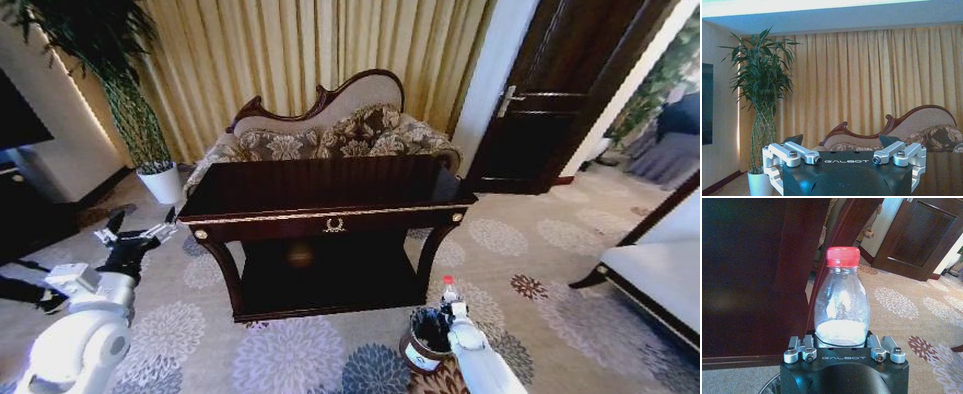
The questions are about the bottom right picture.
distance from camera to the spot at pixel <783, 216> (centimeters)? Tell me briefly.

69.1 cm, roughly.

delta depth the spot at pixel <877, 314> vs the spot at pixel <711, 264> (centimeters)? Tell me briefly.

About 53.2 cm.

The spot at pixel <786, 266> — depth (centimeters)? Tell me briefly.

Approximately 83.6 cm.

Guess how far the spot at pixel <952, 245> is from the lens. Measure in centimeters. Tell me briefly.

194.5 cm, roughly.

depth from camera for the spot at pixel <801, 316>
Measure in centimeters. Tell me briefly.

82.5 cm or so.

